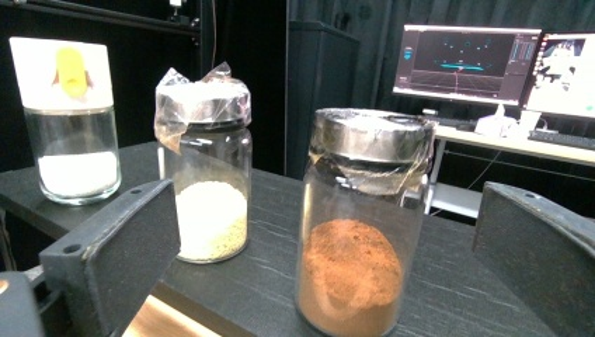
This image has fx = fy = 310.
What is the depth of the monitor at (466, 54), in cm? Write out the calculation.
Physical size ≈ 34.7 cm
Endpoints: (463, 100), (469, 27)
Apparent size = √((469 - 463)² + (100 - 27)²) = 73 px
Depth = focal length · physical size / apparent size = 310 · 34.7 / 73 = 147.4 cm
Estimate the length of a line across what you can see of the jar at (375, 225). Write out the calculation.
Physical size ≈ 5.2 cm
Endpoints: (302, 216), (418, 231)
Apparent size = √((418 - 302)² + (231 - 216)²) = 117 px
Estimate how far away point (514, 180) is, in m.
1.57
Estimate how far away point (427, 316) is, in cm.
16.9
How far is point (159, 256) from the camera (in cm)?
8.1
